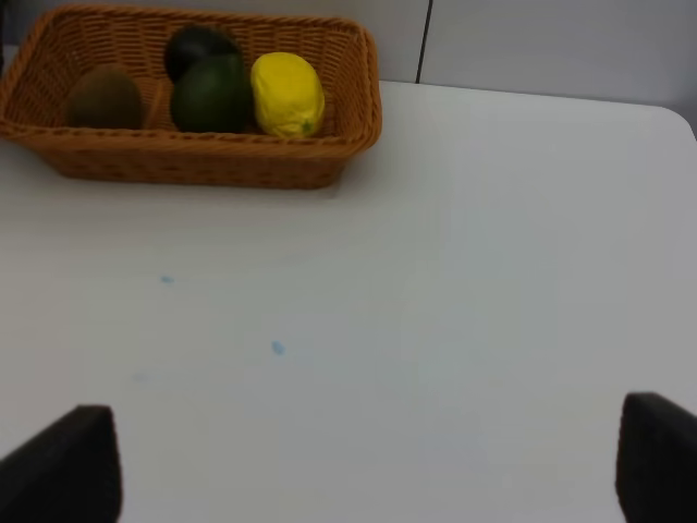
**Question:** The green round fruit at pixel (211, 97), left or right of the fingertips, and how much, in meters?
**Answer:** Left by 0.110 m.

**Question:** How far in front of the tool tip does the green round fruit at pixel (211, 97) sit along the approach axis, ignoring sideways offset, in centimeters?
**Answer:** 43.6 cm.

